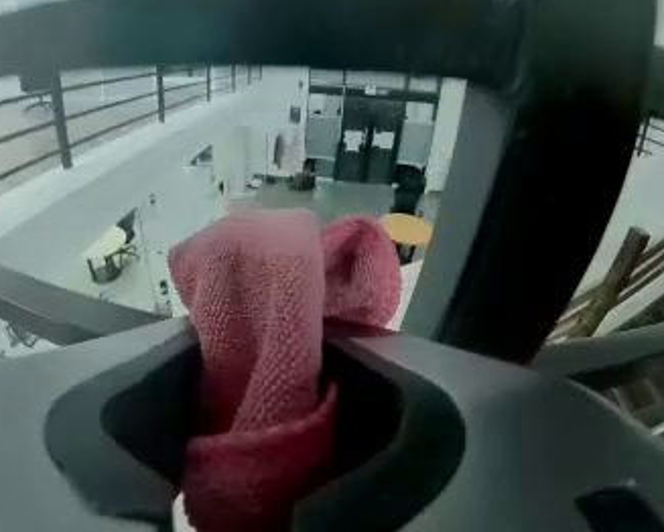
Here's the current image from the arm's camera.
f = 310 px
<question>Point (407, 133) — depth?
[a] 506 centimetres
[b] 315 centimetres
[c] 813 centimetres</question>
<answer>c</answer>
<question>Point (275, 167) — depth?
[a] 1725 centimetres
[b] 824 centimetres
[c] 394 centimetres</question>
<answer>b</answer>
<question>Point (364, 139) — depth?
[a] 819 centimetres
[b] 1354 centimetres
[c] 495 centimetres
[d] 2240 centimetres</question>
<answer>a</answer>
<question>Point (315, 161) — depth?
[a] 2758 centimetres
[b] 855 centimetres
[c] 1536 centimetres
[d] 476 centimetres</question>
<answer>b</answer>
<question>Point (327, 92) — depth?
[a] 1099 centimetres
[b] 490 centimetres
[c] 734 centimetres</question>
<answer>c</answer>
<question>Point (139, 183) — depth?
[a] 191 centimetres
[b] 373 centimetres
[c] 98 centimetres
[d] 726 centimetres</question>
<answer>a</answer>
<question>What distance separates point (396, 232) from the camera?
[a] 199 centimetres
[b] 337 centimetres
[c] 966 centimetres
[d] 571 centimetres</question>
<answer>d</answer>
